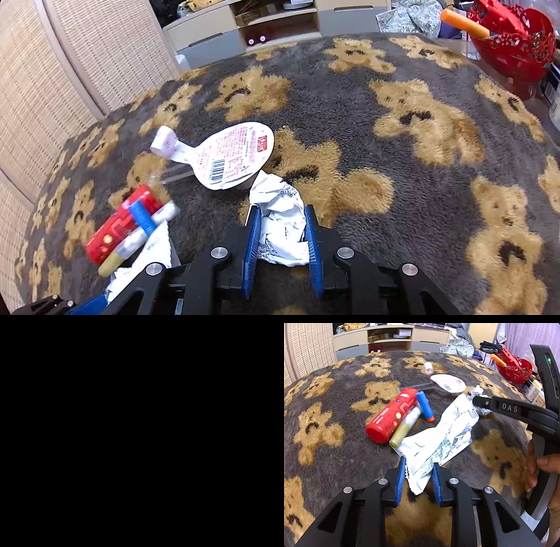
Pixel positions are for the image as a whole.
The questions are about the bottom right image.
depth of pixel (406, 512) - 10 centimeters
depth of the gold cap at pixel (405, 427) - 14 centimeters
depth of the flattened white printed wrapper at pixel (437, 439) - 13 centimeters
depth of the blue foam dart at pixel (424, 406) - 15 centimeters
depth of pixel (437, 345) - 115 centimeters
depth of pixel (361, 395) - 18 centimeters
